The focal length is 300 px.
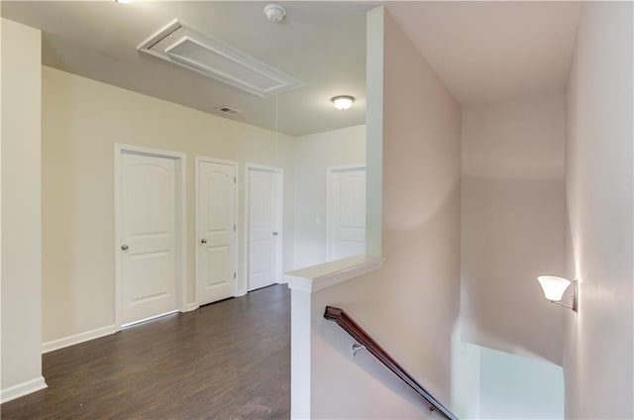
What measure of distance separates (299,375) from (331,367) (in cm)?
19

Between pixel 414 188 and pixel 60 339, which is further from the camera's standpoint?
pixel 60 339

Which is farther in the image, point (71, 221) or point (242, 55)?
point (71, 221)

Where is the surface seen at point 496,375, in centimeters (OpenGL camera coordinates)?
(260, -240, -440)

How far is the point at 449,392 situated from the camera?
10.9 feet

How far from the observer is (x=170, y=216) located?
3.83 metres

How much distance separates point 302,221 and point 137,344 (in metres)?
3.08

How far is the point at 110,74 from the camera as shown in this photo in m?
2.96

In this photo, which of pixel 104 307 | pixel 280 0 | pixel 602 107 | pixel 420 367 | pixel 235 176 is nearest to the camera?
pixel 602 107

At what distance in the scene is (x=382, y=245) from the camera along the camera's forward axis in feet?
6.48

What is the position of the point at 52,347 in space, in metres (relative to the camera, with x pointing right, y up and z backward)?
(-2.47, -1.28, -2.84)

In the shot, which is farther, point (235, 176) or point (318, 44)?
point (235, 176)

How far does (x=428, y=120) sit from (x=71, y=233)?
11.6 ft

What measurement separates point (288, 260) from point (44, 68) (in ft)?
13.2

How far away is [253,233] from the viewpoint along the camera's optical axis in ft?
16.2

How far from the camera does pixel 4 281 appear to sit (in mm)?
2109

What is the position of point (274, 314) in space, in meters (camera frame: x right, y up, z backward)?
(-0.54, -1.34, -3.89)

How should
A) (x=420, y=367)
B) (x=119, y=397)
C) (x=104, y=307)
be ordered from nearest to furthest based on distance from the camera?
(x=119, y=397), (x=420, y=367), (x=104, y=307)

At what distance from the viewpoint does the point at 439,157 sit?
9.87 feet

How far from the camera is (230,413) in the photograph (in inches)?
81.0

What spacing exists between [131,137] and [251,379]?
2.84 m

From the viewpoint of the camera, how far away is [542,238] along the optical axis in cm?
332

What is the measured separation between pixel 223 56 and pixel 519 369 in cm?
539
